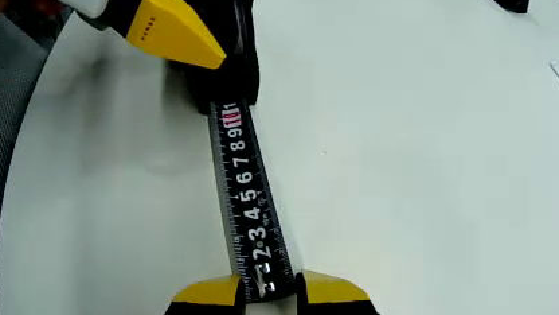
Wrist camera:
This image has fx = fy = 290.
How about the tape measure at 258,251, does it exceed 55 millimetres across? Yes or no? No.
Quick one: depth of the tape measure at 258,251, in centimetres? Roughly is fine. 12 centimetres.
